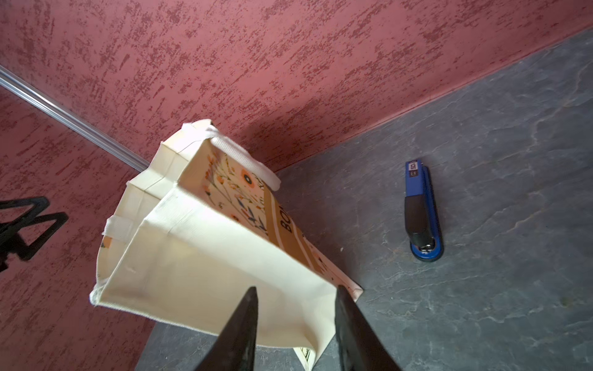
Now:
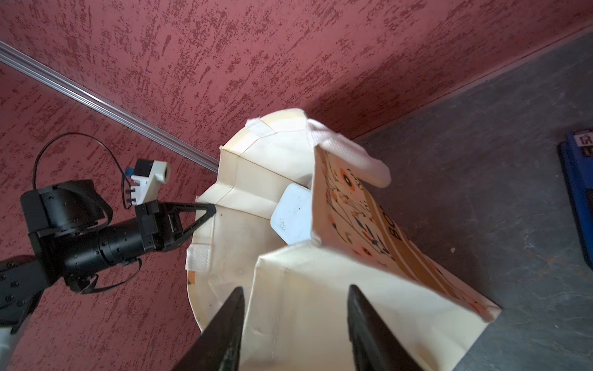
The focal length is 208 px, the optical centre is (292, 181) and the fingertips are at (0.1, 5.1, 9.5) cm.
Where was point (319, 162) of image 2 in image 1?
[207, 152]
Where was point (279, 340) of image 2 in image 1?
[152, 281]
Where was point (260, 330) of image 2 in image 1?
[134, 268]
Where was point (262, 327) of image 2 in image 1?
[136, 267]
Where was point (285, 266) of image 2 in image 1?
[167, 230]
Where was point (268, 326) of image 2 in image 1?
[143, 267]
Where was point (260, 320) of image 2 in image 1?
[135, 261]
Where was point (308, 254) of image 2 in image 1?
[180, 208]
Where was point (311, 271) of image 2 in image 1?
[193, 237]
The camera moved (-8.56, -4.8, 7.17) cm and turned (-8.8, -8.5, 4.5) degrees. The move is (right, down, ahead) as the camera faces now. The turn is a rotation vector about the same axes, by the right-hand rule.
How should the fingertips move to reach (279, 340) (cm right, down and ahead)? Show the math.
Same point in image 1: (152, 281)
Lens distortion: small
With the camera's turn undone = (152, 281) rotated by (8.8, 8.5, -4.5) degrees = (205, 246)
Disparity in y = 246 - 340 = -94 px
Pixels from centre = 246 - 181 = 65 px
Depth = (focal length * move down - pixels from centre * move ahead) / disparity = (208 * (-4.8) - 65 * 7.17) / (-94) = (-998.4 - 466.05) / (-94) = -1464.45 / (-94) = 15.6 cm
Right of the camera: about -1.0 cm
Down from the camera: about 11.2 cm
From the fingertips = (right, down, depth) - fingertips = (-1.0, 11.2, 15.6) - (0.1, 5.1, 9.5) = (-1.1, 6.1, 6.1) cm
Between the fingers? no
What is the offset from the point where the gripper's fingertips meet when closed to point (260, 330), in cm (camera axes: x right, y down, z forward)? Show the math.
Same point in image 1: (134, 268)
Lens distortion: small
With the camera's turn undone = (134, 268) rotated by (8.8, 8.5, -4.5) degrees = (189, 236)
Disparity in y = 236 - 330 = -94 px
Pixels from centre = 236 - 181 = 55 px
Depth = (focal length * move down - pixels from centre * move ahead) / disparity = (208 * (-4.8) - 55 * 7.17) / (-94) = (-998.4 - 394.35) / (-94) = -1392.75 / (-94) = 14.8 cm
Right of the camera: about -2.3 cm
Down from the camera: about 9.9 cm
From the fingertips = (right, down, depth) - fingertips = (-2.3, 9.9, 14.8) - (0.1, 5.1, 9.5) = (-2.4, 4.8, 5.3) cm
Between the fingers? no
